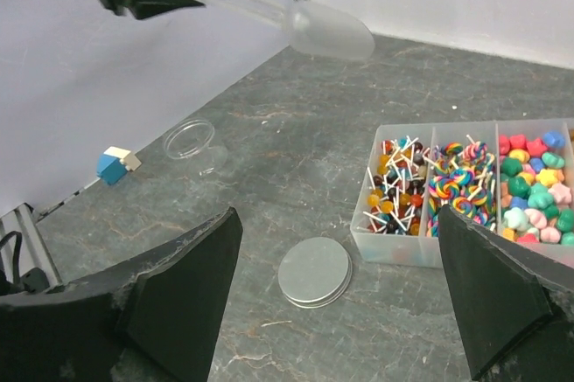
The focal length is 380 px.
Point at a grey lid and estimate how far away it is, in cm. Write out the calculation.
Position in the image: (314, 274)
Edge pixels: (288, 299), (340, 246)
Size in the image = sqrt((340 - 288)^2 + (299 - 246)^2) = 74 px
Physical size ≈ 8.0 cm
Distance = focal length * physical size / size in the image = 380 * 8.0 / 74 = 41.1 cm
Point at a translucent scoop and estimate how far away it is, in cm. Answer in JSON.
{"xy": [339, 36], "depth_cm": 42.6}
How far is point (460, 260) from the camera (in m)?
0.120
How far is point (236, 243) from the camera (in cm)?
14.6
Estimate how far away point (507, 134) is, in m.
0.447
